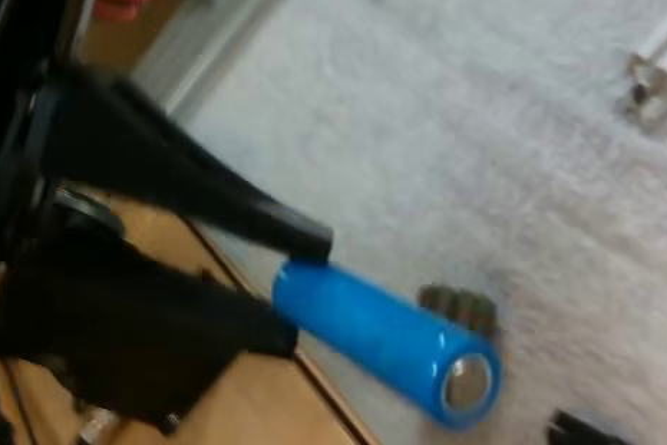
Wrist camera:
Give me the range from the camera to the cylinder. About 184 mm.
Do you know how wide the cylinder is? About 17 mm.
